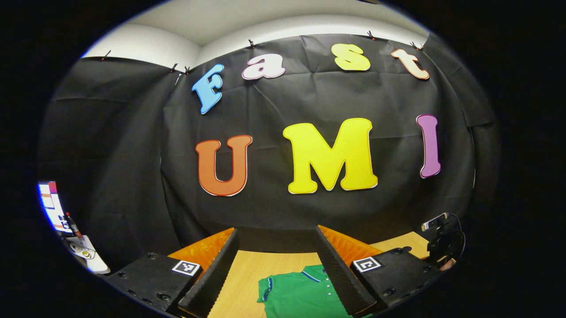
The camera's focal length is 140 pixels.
The spot at x=320, y=168 or the spot at x=211, y=100: which one is nearer the camera?
(A) the spot at x=211, y=100
(B) the spot at x=320, y=168
(B) the spot at x=320, y=168

